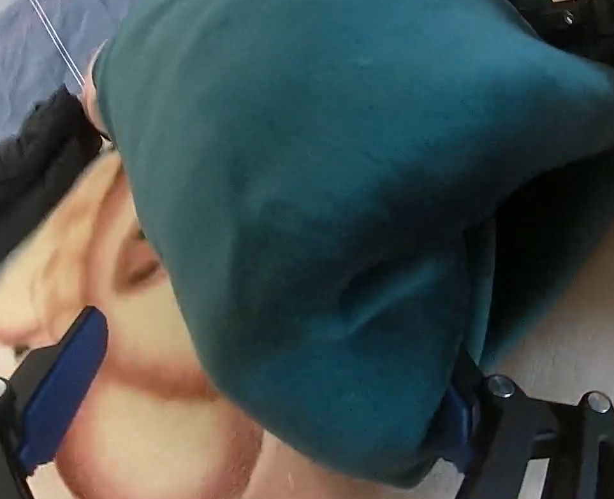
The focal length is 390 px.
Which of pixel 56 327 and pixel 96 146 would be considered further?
pixel 96 146

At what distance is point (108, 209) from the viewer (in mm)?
303

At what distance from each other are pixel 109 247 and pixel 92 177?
11.9 centimetres

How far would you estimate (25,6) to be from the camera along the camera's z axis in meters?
0.739

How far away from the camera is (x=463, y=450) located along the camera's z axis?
0.242 ft

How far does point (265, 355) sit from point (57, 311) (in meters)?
0.239

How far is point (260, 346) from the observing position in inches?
3.16

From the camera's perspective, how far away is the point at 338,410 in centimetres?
7.9

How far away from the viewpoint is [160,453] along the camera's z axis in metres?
0.154

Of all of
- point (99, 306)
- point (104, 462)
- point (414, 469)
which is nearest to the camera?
point (414, 469)

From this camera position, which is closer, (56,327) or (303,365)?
(303,365)

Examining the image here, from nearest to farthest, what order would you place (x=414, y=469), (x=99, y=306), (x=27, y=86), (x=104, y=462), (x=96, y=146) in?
(x=414, y=469) → (x=104, y=462) → (x=99, y=306) → (x=96, y=146) → (x=27, y=86)

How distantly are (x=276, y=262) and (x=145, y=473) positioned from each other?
0.470 feet

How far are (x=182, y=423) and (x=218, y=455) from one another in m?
0.026

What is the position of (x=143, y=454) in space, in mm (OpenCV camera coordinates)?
(-72, 100, 155)

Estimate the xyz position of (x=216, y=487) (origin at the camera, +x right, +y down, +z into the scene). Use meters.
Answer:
(-0.033, 0.101, 0.138)

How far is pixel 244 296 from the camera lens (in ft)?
0.254

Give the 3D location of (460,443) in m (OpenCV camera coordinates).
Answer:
(0.035, 0.043, 0.075)

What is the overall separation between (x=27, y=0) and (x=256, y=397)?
125.6cm

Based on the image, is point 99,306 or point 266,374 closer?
point 266,374

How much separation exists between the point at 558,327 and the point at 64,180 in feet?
1.392

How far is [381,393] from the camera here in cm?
7.8

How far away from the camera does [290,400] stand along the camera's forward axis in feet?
0.268
